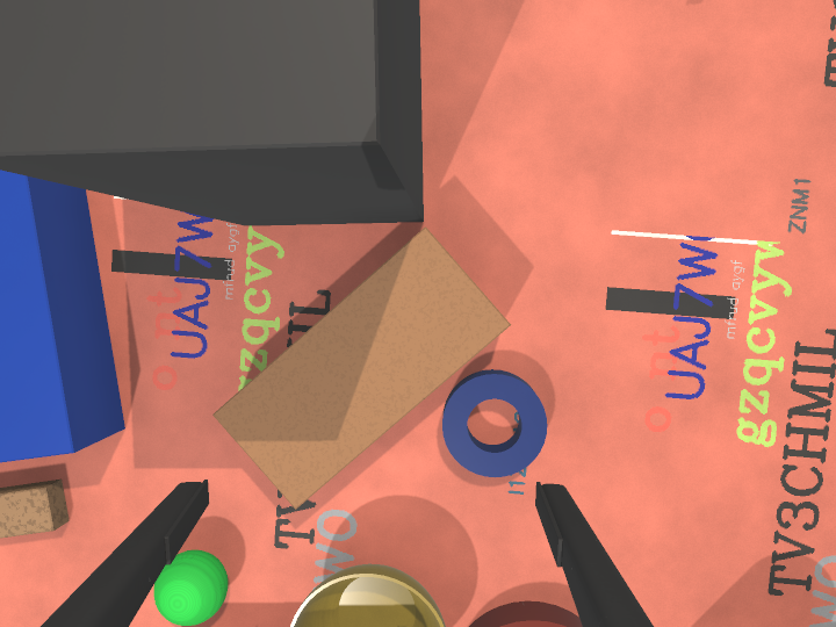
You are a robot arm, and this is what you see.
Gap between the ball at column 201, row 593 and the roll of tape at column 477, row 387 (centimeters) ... 15.6
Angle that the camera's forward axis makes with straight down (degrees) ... 4
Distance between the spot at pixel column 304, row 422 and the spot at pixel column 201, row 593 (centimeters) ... 12.2
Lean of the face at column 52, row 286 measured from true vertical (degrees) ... 0
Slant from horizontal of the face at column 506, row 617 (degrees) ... 90
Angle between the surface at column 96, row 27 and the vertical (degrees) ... 90
